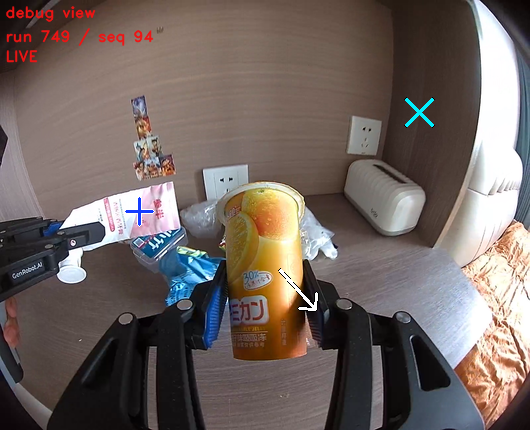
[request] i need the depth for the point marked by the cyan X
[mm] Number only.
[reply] 274
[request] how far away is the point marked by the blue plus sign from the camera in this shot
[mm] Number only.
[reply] 178
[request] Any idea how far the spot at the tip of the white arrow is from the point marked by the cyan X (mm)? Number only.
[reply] 424
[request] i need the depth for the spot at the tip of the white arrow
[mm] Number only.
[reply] 80
